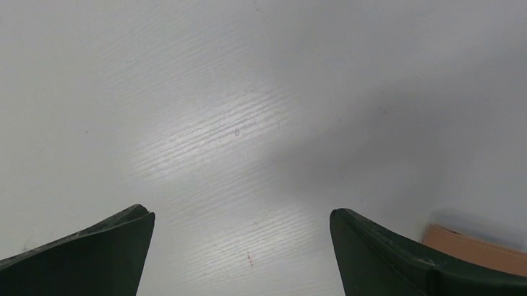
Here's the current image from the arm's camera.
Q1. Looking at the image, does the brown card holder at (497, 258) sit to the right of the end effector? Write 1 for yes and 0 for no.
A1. 1

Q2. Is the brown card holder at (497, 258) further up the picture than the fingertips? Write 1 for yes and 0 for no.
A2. 0.

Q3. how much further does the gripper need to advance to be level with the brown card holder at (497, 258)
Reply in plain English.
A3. Along the gripper's pointing direction, the brown card holder at (497, 258) lies ahead of the fingertips by 0.6 in.

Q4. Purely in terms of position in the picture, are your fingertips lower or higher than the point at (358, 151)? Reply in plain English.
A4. The fingertips are lower in the picture.

